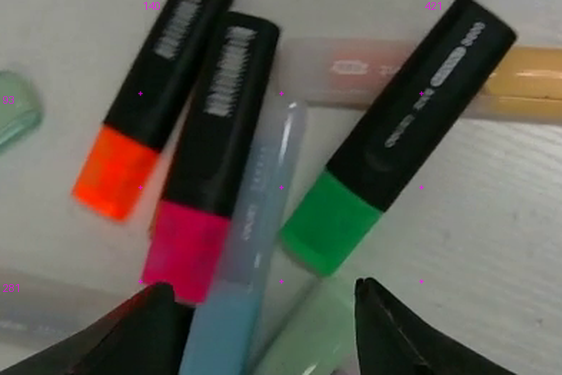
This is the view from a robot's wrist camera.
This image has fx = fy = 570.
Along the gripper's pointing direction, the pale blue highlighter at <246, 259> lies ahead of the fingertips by 4.3 cm.
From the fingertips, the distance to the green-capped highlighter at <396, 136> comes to 7.5 cm.
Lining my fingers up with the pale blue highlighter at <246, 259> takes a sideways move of 0.9 cm left.
